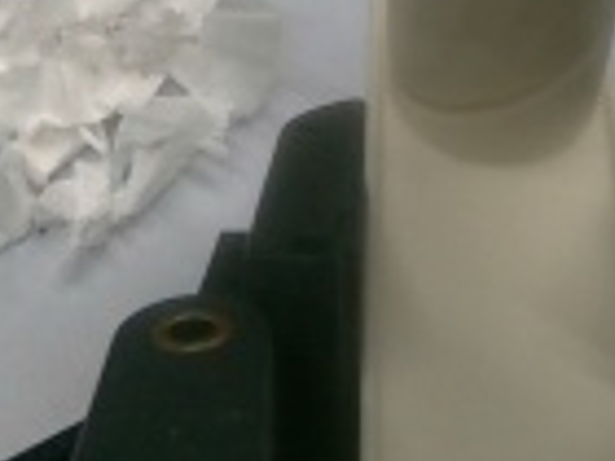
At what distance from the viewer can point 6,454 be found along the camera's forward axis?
8.01 inches

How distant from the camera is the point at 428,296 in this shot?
8.6cm

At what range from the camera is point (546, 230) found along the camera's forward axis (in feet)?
0.290

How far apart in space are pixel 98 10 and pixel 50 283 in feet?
0.245

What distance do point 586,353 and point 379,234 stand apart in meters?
0.022

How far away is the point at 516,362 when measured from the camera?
82mm

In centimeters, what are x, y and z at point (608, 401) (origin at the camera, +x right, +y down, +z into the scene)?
(2.5, 1.4, 7.8)

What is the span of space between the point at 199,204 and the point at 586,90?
15.7 cm

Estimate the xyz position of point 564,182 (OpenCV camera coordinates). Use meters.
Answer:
(0.025, -0.005, 0.091)

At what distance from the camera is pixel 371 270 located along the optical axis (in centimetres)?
8.8

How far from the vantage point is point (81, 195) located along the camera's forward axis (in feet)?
0.796

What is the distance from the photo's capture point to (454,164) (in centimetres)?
9.4

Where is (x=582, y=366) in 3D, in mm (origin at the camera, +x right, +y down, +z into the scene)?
(23, 12, 80)

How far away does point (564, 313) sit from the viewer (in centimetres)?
8.3

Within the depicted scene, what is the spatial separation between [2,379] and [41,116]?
0.069 m

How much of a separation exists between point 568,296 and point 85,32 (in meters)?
0.194

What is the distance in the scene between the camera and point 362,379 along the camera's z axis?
0.083 metres

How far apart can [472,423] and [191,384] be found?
0.97 inches
